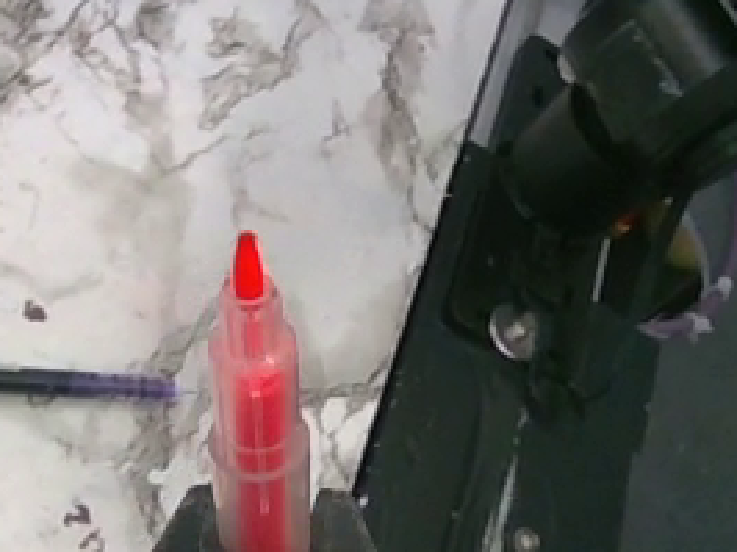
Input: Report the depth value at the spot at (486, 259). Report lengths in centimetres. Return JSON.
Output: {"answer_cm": 50.9}
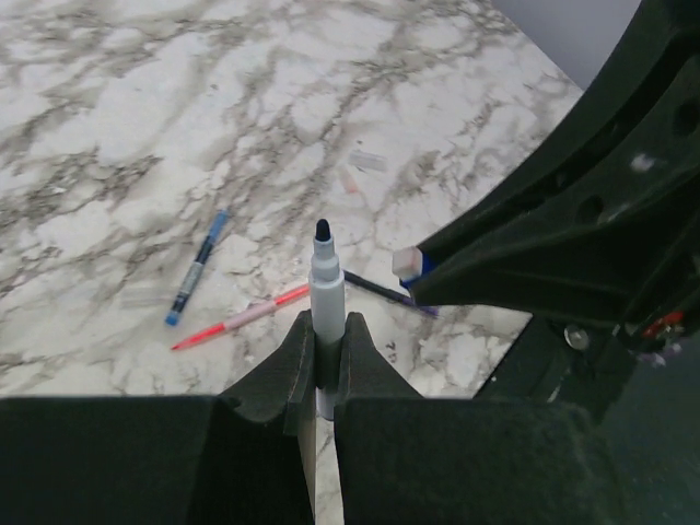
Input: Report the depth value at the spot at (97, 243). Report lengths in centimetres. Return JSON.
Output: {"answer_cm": 36.6}
